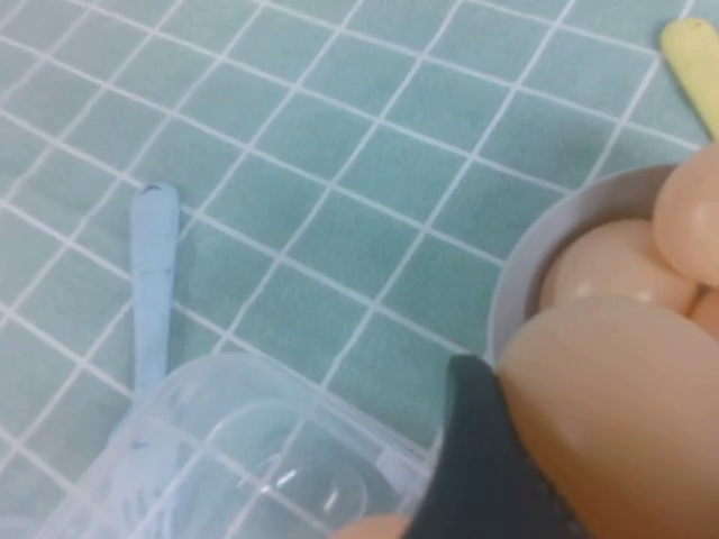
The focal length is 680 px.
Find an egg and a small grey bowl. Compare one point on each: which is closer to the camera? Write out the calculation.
Egg: pixel (685, 218), depth: about 18.3 cm
Small grey bowl: pixel (625, 195), depth: about 21.8 cm
Comparison: 18.3 < 21.8
Closer: egg
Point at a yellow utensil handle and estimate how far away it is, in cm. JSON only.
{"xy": [690, 39], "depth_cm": 27.0}
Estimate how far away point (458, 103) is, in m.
0.29
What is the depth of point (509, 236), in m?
0.26
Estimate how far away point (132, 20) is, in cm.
36.2
